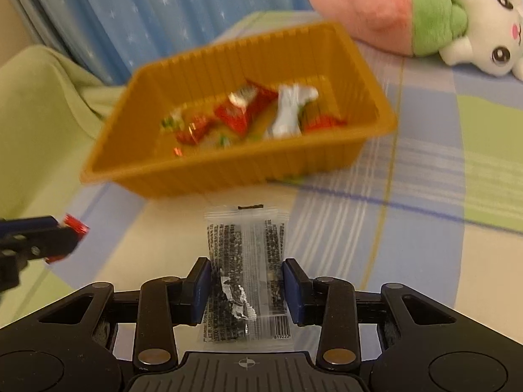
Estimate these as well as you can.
<question>When sorting by increasing size, is it an error if the orange plastic tray near 133,154 comes earlier than the red snack packet near 243,104?</question>
<answer>yes</answer>
<question>If claim one is that the red snack packet near 243,104 is narrower than the orange plastic tray near 133,154 and claim two is that the red snack packet near 243,104 is wider than the orange plastic tray near 133,154, which is accurate, claim one or claim two?</question>
<answer>claim one</answer>
